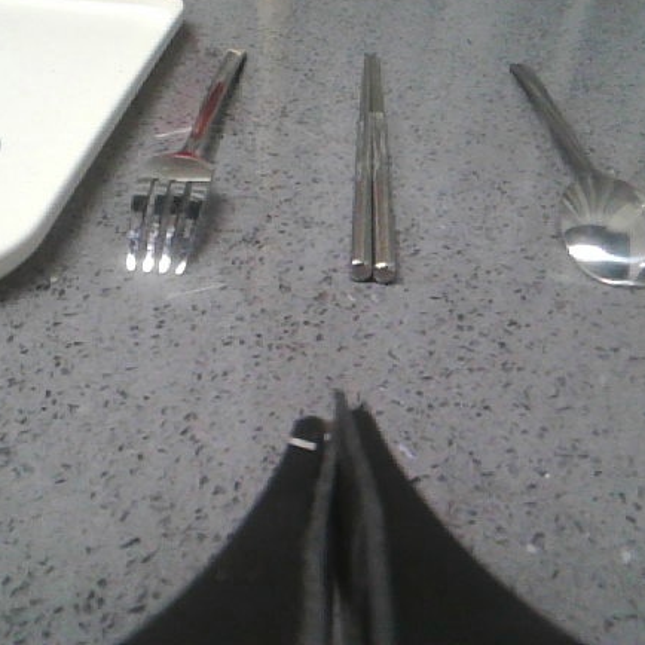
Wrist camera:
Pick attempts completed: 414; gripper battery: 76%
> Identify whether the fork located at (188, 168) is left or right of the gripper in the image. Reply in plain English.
That's left.
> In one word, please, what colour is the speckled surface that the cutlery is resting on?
Grey
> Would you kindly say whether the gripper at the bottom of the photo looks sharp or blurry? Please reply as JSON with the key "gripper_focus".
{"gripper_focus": "blurry"}
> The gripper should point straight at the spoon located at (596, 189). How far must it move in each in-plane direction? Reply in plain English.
You'd go 97 mm right and 3 mm up.
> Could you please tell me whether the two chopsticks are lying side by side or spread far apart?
Side by side
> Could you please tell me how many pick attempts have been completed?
414 pick attempts
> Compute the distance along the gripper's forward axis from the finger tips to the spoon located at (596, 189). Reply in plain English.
About 169 mm, forward only.
